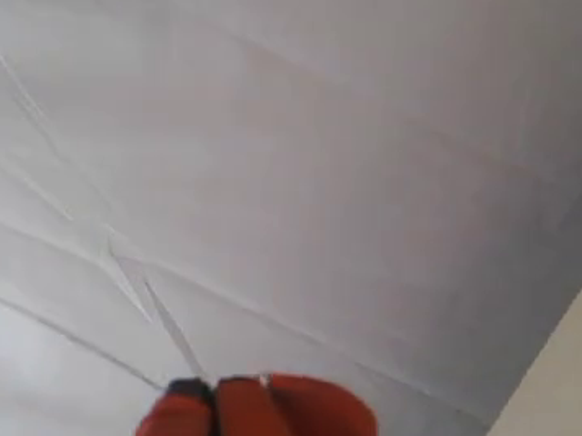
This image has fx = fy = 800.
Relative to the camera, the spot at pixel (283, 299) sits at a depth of 84 centimeters.
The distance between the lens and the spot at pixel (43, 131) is 79 centimeters.
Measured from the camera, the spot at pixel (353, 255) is 82 centimeters away.
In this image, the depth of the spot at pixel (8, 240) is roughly 83 centimeters.
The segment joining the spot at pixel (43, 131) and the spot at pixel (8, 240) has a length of 13 centimeters.
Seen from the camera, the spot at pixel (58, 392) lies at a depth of 89 centimeters.
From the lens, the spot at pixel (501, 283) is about 82 centimeters away.
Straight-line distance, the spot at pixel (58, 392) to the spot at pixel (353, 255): 37 centimeters.
